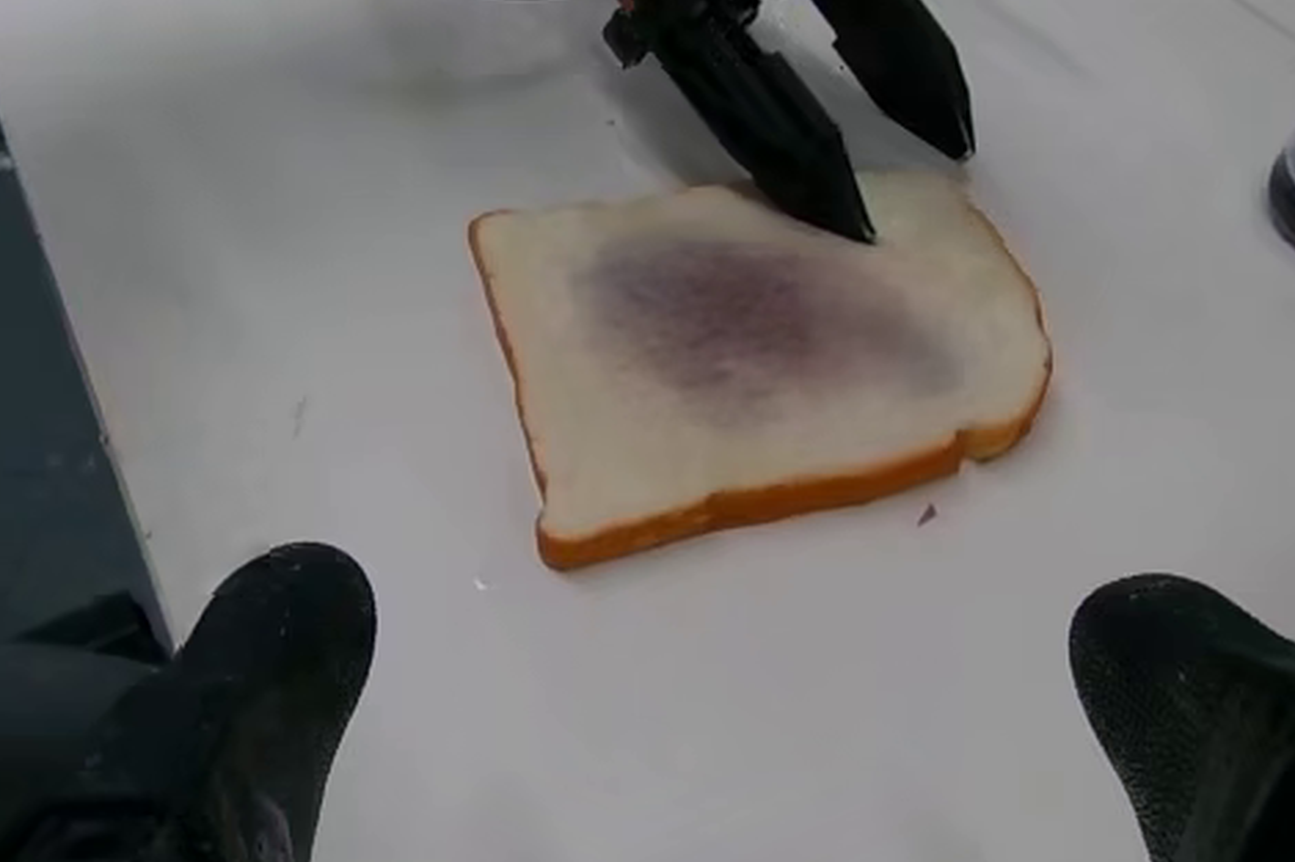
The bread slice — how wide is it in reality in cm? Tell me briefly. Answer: My estimate is 13.3 centimetres.
